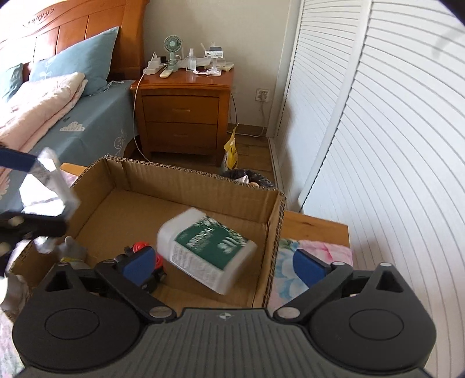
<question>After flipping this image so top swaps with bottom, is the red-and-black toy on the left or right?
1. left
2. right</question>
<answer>1.</answer>
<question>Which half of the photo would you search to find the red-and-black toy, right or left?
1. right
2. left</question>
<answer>2.</answer>
